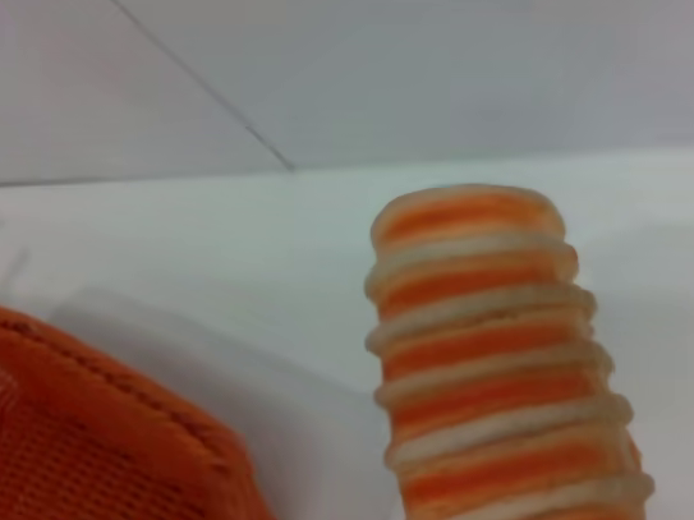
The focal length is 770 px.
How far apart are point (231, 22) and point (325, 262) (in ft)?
0.464

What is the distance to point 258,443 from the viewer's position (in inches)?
15.89

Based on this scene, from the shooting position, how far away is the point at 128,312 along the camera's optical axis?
0.499 m

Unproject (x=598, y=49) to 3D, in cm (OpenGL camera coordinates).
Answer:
(10.3, 8.7, -31.5)

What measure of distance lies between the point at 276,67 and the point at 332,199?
0.097 metres

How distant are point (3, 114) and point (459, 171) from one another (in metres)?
0.303

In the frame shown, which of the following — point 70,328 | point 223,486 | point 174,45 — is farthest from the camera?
point 70,328

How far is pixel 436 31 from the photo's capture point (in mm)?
329

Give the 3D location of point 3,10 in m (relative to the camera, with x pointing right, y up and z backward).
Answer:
(-0.172, 0.125, -0.398)

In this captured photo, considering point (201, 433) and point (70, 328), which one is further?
point (70, 328)

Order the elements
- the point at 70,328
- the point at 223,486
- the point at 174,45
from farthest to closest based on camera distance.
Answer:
the point at 70,328
the point at 174,45
the point at 223,486

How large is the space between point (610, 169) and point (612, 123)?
2.5cm

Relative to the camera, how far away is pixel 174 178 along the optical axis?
0.539 m

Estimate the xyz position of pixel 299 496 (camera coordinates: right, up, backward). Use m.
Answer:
(-0.023, -0.114, -0.379)

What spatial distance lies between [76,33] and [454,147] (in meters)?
0.203

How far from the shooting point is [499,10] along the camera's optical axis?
30.8cm

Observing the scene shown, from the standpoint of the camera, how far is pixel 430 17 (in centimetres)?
32.1

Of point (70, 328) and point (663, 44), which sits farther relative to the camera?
point (70, 328)

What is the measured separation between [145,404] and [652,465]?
20.8 centimetres

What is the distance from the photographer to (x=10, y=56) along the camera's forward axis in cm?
44.1

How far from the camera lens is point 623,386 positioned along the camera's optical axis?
32.5 centimetres

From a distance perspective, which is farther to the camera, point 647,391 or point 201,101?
point 201,101

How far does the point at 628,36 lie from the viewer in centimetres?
30.5
